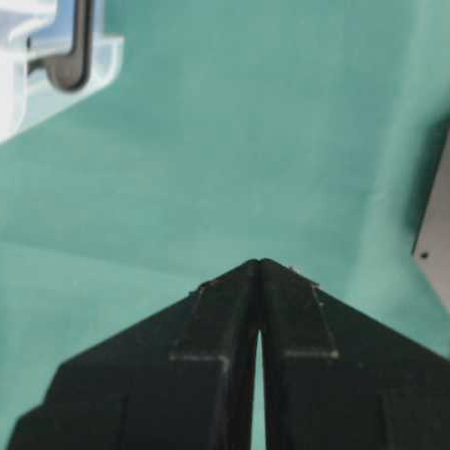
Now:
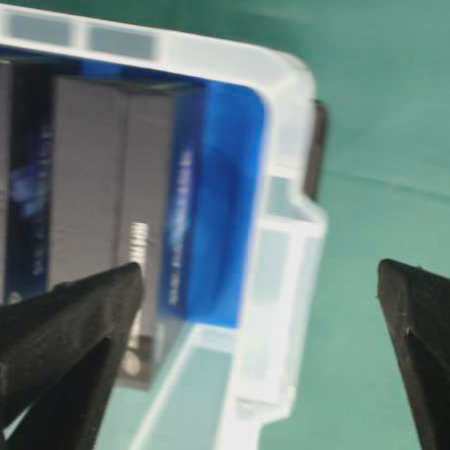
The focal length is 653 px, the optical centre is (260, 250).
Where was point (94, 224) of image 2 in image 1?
out of view
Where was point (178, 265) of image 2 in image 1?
out of view
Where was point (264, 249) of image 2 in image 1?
out of view
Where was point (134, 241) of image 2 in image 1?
out of view
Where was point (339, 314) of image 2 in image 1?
[186, 35]
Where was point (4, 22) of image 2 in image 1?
out of view
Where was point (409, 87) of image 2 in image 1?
out of view
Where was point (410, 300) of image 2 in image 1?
on the gripper
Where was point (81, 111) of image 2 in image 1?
out of view
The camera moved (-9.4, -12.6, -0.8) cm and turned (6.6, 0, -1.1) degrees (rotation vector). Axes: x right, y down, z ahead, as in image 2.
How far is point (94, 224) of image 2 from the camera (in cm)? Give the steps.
Match in image 1: out of view, so can't triangulate
Depth by eye ≈ 29.3 cm
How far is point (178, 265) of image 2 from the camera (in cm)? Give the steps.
Match in image 1: out of view, so can't triangulate
Depth by eye ≈ 33.6 cm
